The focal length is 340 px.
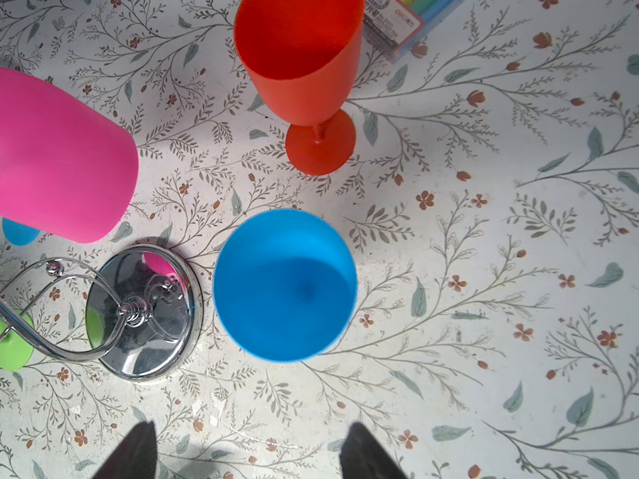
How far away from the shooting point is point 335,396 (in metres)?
0.34

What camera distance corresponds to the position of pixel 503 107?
1.212 ft

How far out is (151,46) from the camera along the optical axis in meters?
0.42

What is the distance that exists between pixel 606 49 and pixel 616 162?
100mm

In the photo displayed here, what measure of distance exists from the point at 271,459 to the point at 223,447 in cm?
5.2

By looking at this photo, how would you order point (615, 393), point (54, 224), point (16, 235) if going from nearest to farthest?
1. point (54, 224)
2. point (615, 393)
3. point (16, 235)

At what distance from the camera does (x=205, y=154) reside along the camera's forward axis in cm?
38.9

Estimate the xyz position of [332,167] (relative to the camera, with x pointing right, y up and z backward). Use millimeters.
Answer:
(10, 72, -372)

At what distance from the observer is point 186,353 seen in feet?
1.12

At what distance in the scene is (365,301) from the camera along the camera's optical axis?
1.143ft

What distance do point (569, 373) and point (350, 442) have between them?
1.007 ft

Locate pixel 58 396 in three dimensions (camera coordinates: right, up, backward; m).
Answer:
(-0.322, -0.183, -0.355)

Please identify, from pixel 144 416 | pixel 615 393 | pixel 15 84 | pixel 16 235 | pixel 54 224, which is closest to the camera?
pixel 15 84

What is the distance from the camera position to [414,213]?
0.36 metres

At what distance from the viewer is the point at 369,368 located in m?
0.34

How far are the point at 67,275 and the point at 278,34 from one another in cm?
35.6

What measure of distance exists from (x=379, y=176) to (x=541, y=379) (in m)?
0.22

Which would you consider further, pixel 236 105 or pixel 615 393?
pixel 236 105

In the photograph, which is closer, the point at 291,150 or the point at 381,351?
the point at 381,351

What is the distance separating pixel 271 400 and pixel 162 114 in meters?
0.35

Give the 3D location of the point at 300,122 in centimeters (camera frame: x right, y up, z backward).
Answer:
(-1.8, 8.7, -27.3)

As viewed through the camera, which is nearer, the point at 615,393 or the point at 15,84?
the point at 15,84

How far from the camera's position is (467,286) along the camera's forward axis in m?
0.34
